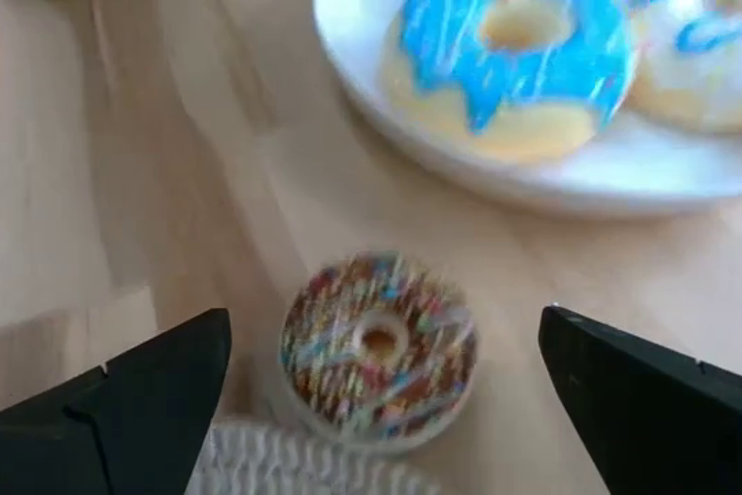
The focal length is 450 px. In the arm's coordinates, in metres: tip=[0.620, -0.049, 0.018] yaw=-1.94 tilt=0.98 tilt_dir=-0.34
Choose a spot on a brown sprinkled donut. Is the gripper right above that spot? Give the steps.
Brown sprinkled donut: pixel (378, 344)
Going straight down, the gripper lands at: (393, 325)
Gap right in the image ≈ -0.004 m
Gap up in the image ≈ -0.005 m
Image right, in the arm's axes = (cos(yaw), sin(yaw)) = (cos(-1.94), sin(-1.94)) = (-0.361, -0.933)
Image up, in the arm's axes = (-sin(yaw), cos(yaw)) = (0.933, -0.361)
Move = gap right * image right + gap up * image up = -0.004 * (-0.361, -0.933) + (-0.005) * (0.933, -0.361) = (-0.003, 0.006) m
Target = tip + move = (0.620, -0.049) + (-0.003, 0.006) = (0.617, -0.043) m
Distance to move = sqrt((-0.003)^2 + 0.006^2) = 0.007 m
Lined up (within 0.02 m)? 0.007 < 0.02, so yes
